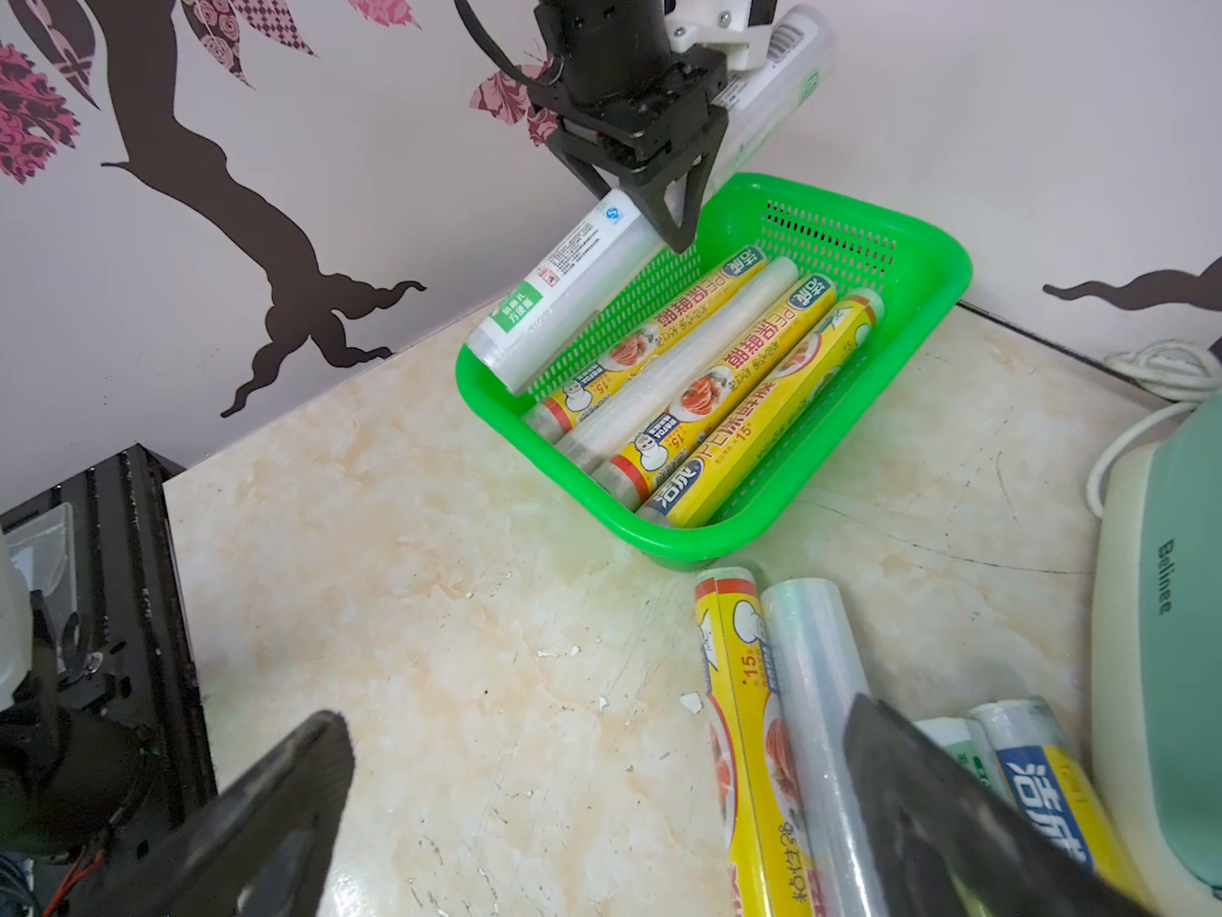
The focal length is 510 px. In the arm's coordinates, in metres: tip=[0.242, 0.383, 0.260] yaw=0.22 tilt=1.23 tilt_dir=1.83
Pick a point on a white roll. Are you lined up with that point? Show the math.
White roll: at (601, 256)
Where the gripper would land if lowered vertically: (646, 884)
Gap right in the image ≈ -0.005 m
Gap up in the image ≈ 0.266 m
Image right, in the arm's axes = (cos(yaw), sin(yaw)) = (cos(0.22), sin(0.22)) = (0.976, 0.218)
Image up, in the arm's axes = (-sin(yaw), cos(yaw)) = (-0.218, 0.976)
Move = gap right × image right + gap up × image up = -0.005 × (0.976, 0.218) + 0.266 × (-0.218, 0.976) = (-0.063, 0.259) m
Goal = tip + move = (0.242, 0.383) + (-0.063, 0.259) = (0.179, 0.642) m
Length of the move = √((-0.063)² + 0.259²) = 0.267 m
Lined up (within 0.02 m)? 0.267 ≥ 0.02, so no
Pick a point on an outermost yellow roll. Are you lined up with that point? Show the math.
Outermost yellow roll: at (708, 479)
Where the gripper would land if lowered vertically: (646, 884)
Gap right in the image ≈ 0.058 m
Gap up in the image ≈ 0.204 m
Image right, in the arm's axes = (cos(yaw), sin(yaw)) = (cos(0.22), sin(0.22)) = (0.976, 0.218)
Image up, in the arm's axes = (-sin(yaw), cos(yaw)) = (-0.218, 0.976)
Move = gap right × image right + gap up × image up = 0.058 × (0.976, 0.218) + 0.204 × (-0.218, 0.976) = (0.012, 0.212) m
Goal = tip + move = (0.242, 0.383) + (0.012, 0.212) = (0.254, 0.595) m
Length of the move = √(0.012² + 0.212²) = 0.212 m
Lined up (within 0.02 m)? 0.212 ≥ 0.02, so no
